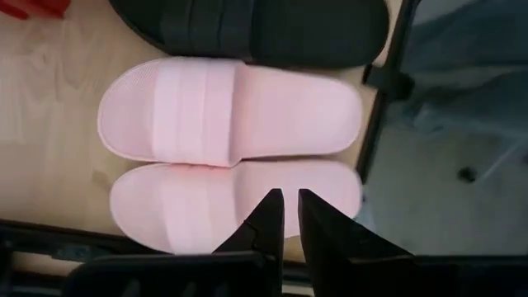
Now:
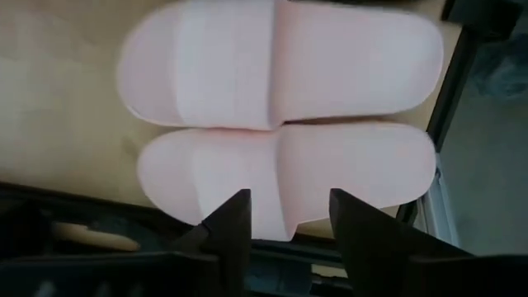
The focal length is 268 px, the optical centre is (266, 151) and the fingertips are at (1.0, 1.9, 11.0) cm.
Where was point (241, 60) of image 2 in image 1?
[208, 110]
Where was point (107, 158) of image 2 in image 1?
[78, 190]
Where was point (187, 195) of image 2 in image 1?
[154, 221]
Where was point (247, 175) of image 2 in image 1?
[208, 203]
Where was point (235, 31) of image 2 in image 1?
[204, 87]
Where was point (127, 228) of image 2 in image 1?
[91, 256]
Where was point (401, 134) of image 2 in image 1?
[334, 170]
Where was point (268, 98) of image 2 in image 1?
[229, 140]
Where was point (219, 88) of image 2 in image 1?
[188, 131]
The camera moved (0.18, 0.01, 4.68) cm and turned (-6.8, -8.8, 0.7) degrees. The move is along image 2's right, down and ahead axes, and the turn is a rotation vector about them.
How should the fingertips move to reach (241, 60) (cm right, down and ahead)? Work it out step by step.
Same point in image 1: (208, 110)
Lens distortion: small
Corrected for the turn = (208, 110) rotated by (6.8, 8.8, -0.7) degrees = (248, 78)
Disparity in y = 78 - 60 = 18 px
Pixels from centre = 78 - 151 = -73 px
Depth = (focal length × move down - pixels from centre × move ahead) / disparity = (268 × 0.01 - (-73) × 4.68) / 18 = (2.68 - (-341.64)) / 18 = 344.32 / 18 = 19.1 cm
Right of the camera = (x - centre x) × depth / focal length = (241 - 266) × 19.1 / 268 = -1.8 cm
Down from the camera = (y - centre y) × depth / focal length = (60 - 151) × 19.1 / 268 = -6.5 cm
Offset = (right, down, depth) - fingertips = (-1.8, -6.5, 19.1) - (1.0, 1.9, 11.0) = (-2.8, -8.4, 8.1) cm
Between the fingers? no
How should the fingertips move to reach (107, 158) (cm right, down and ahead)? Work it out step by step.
Same point in image 1: (78, 190)
Lens distortion: small
Corrected for the turn = (78, 190) rotated by (6.8, 8.8, -0.7) degrees = (136, 158)
Disparity in x = 136 - 107 = 29 px
Pixels from centre = 136 - 266 = -130 px
Depth = (focal length × move right - pixels from centre × move ahead) / disparity = (268 × 0.18 - (-130) × 4.68) / 29 = (48.24 - (-608.4)) / 29 = 656.64 / 29 = 22.6 cm
Right of the camera = (x - centre x) × depth / focal length = (107 - 266) × 22.6 / 268 = -13.4 cm
Down from the camera = (y - centre y) × depth / focal length = (158 - 151) × 22.6 / 268 = 0.6 cm
Offset = (right, down, depth) - fingertips = (-13.4, 0.6, 22.6) - (1.0, 1.9, 11.0) = (-14.4, -1.3, 11.6) cm
Between the fingers? no
